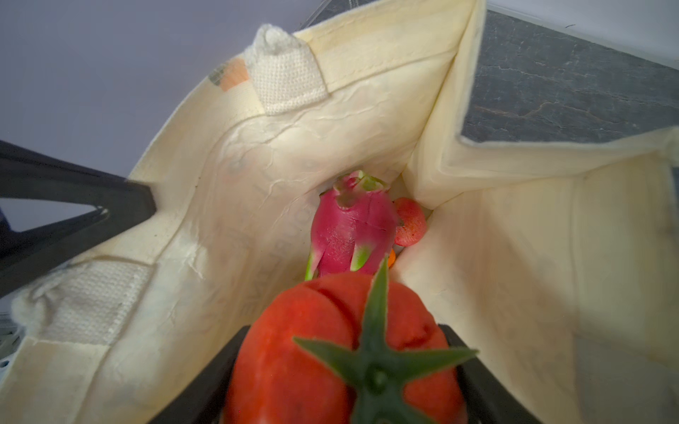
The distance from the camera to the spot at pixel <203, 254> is 5.9 inches.
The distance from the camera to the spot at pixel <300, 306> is 2.8 inches.
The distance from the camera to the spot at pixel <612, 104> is 14.1 inches.
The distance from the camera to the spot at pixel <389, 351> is 2.6 inches.
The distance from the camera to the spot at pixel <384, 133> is 6.9 inches.
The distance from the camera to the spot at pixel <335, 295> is 3.0 inches.
